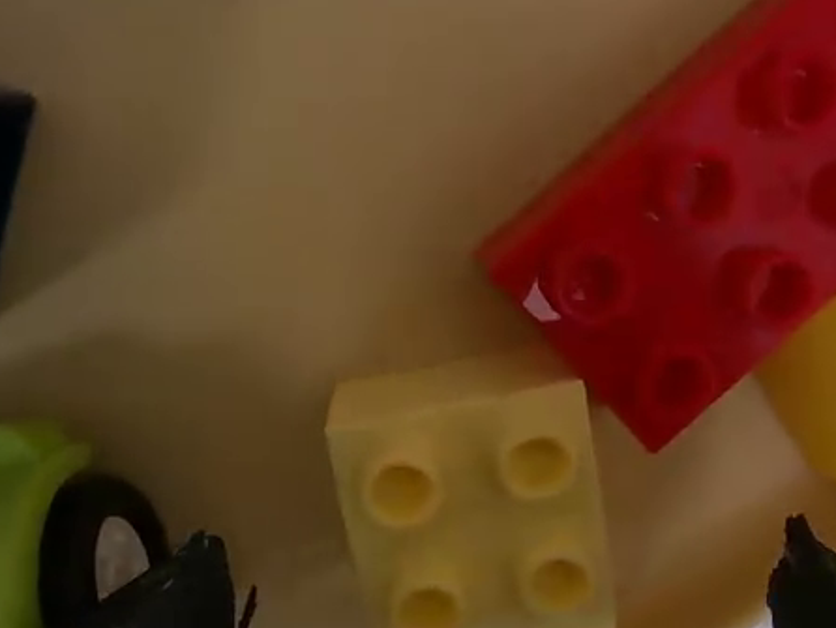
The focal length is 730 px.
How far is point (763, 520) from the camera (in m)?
0.118
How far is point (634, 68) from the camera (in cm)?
10.3
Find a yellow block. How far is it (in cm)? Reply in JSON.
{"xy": [463, 462], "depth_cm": 9.0}
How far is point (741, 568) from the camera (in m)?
0.116
